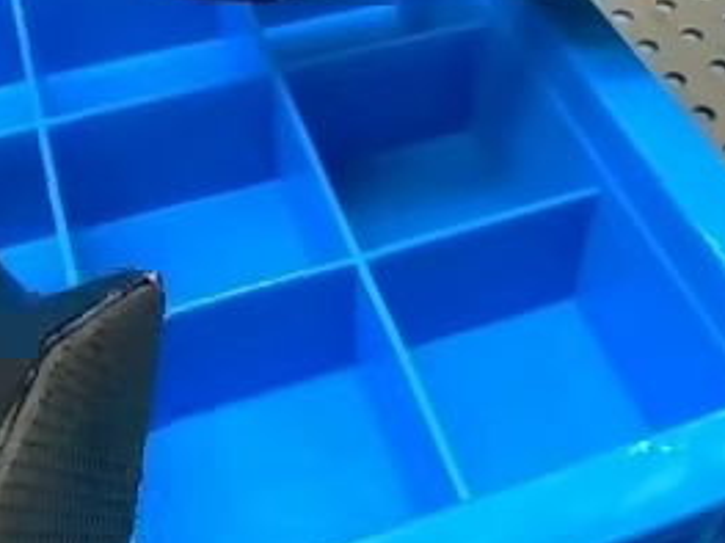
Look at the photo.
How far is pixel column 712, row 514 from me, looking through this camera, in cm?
15.4 cm.
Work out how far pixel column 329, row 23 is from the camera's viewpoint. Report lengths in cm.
27.5 cm.
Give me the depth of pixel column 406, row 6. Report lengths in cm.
26.9 cm.
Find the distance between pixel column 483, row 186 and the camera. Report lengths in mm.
252 mm.
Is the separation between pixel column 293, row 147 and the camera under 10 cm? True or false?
False.
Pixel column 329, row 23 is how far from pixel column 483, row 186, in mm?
62 mm.
